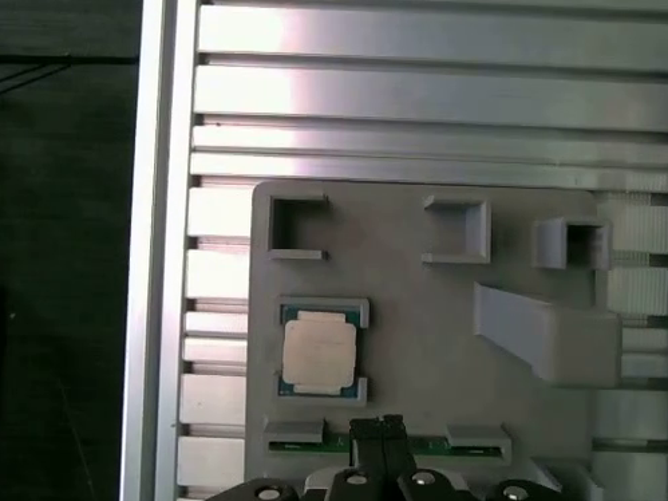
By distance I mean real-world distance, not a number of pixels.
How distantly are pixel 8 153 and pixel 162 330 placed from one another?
1.11m

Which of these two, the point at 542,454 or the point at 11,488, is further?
the point at 11,488

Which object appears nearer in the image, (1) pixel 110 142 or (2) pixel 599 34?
(2) pixel 599 34

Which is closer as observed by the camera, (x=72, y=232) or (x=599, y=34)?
(x=599, y=34)

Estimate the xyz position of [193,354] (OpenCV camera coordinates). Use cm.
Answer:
(-9.0, 6.7, 34.6)

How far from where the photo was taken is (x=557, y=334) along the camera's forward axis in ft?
0.64

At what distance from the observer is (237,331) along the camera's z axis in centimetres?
34.5

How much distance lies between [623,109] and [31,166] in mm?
1247

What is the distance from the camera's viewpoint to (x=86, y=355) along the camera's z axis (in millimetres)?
1202

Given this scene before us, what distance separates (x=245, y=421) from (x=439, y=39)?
0.900 ft

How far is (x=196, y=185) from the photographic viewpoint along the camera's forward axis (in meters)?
0.35

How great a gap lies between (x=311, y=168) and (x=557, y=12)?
19.1 centimetres

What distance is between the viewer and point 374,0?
0.34 metres

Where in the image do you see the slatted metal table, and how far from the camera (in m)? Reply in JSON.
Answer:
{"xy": [458, 39], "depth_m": 0.339}

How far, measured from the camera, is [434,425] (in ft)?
1.10

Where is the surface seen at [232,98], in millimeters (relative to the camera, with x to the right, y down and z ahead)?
(-66, -99, 344)

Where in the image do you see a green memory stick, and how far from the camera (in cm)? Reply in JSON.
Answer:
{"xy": [438, 446], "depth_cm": 32.0}

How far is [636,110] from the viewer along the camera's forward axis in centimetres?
33.6

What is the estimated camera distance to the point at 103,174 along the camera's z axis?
1210 millimetres
